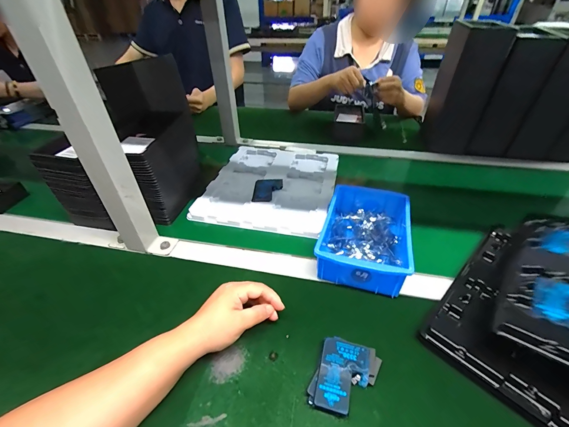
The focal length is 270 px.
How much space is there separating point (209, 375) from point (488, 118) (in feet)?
2.767

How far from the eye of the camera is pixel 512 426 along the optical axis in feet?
0.905

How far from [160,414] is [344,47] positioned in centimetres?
116.0

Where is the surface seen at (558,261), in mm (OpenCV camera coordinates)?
(367, 64, 367)

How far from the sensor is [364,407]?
29.2 cm

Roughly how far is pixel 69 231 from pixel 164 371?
0.416 m

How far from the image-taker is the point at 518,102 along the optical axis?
672 mm

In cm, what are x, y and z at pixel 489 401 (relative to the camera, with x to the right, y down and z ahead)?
(22.0, 20.1, 29.4)

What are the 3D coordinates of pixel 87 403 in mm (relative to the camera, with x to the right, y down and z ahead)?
(-178, 172, 248)

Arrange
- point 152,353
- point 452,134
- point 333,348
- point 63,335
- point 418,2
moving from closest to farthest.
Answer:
point 152,353, point 333,348, point 63,335, point 452,134, point 418,2

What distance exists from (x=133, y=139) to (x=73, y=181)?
0.392 ft

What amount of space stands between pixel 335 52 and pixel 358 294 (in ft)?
3.133

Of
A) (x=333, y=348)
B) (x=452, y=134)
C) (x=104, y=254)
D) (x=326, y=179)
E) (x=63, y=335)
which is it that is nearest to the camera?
(x=333, y=348)

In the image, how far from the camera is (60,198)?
494mm

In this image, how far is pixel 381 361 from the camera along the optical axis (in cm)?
32.5

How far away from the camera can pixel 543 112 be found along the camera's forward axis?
671 millimetres

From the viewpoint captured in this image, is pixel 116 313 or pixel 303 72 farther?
pixel 303 72

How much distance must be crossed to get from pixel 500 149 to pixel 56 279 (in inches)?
40.89

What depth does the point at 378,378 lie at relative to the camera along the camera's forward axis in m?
0.312

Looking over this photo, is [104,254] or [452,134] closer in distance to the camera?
[104,254]

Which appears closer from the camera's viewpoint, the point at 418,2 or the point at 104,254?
the point at 104,254

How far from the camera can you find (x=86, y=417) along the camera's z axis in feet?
0.789

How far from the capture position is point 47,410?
0.793 feet
